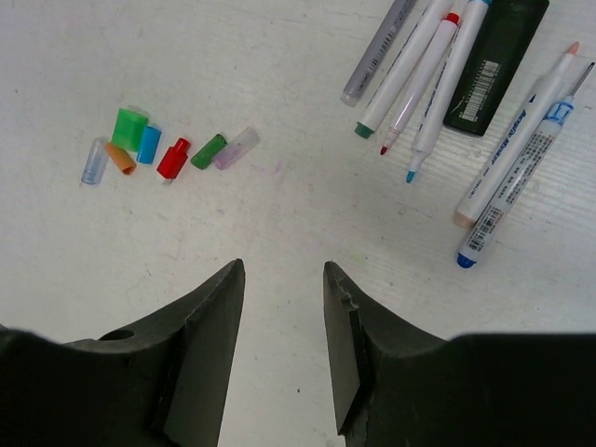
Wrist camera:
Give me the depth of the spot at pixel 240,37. 26.8 centimeters
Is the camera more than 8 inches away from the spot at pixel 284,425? yes
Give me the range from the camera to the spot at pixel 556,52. 19.8 centimeters
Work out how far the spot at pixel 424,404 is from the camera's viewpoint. 4.4 centimeters
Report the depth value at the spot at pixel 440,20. 21.1 centimeters
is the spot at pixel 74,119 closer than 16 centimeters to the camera no
